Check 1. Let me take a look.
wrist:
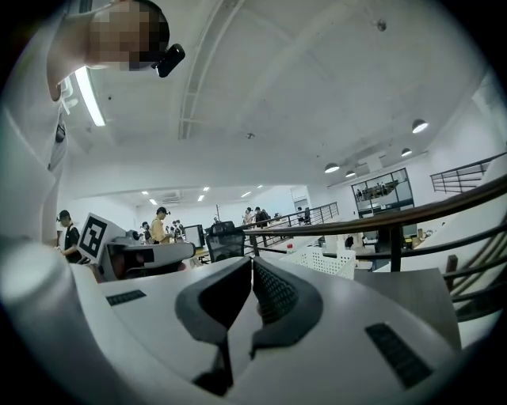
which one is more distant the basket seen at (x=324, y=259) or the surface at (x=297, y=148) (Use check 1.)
the surface at (x=297, y=148)
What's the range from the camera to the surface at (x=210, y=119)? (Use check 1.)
roughly 2.37 metres
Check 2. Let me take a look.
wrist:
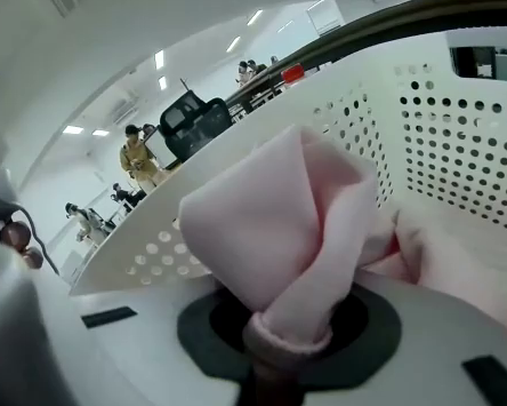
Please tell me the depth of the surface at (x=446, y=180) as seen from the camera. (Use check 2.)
roughly 0.11 metres
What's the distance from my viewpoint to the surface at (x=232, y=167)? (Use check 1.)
roughly 3.16 metres
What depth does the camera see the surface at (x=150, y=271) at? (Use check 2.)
roughly 0.14 metres
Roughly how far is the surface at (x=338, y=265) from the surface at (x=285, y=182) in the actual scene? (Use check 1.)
roughly 3.91 metres
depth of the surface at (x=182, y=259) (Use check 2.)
roughly 0.14 metres
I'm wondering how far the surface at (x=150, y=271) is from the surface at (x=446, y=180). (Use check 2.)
roughly 0.31 metres
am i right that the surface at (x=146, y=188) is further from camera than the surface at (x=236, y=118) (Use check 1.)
no
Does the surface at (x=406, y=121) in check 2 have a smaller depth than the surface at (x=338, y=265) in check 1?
yes
